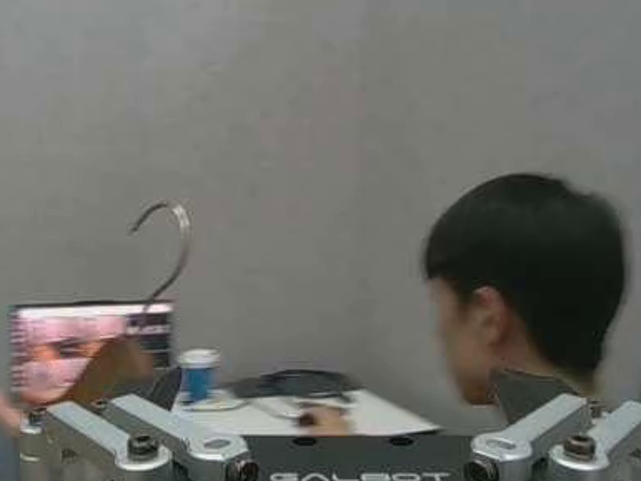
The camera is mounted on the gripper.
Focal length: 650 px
camera to the spot at pixel (x=417, y=340) distance pls -> 4.5 ft
Distance, the spot at pixel (x=435, y=378) to the spot at pixel (x=417, y=340)? -> 0.3 ft
How much distance separates the camera from the spot at pixel (x=297, y=132)? -> 4.9 ft
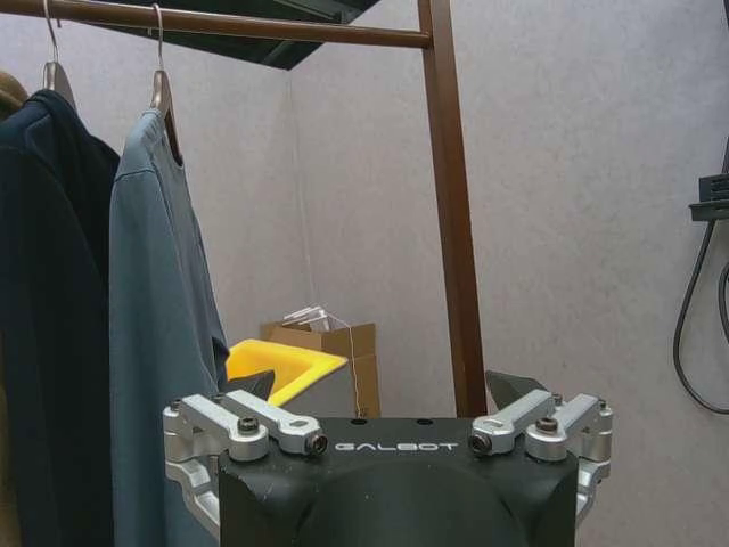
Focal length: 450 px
camera to the spot at pixel (x=669, y=274) distance pls -> 3.9 ft
Distance, the spot at pixel (x=313, y=276) to the spot at pixel (x=669, y=274)? -> 5.5 ft
How much distance separates the camera from the spot at pixel (x=25, y=474)? -> 1.0 ft
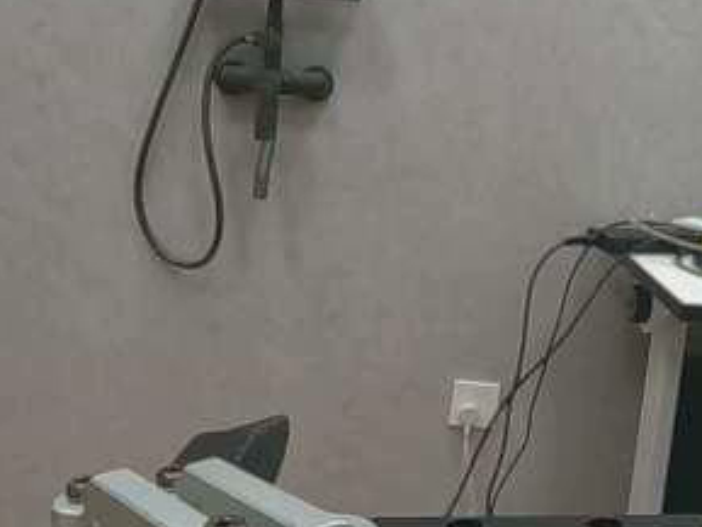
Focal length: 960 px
camera to the spot at pixel (x=49, y=49) distance pls -> 5.4 ft
Distance, the spot at pixel (x=42, y=229) to the spot at pixel (x=69, y=326)? -> 0.6 ft
How much distance separates the camera from the spot at pixel (x=652, y=86)? -> 5.3 ft
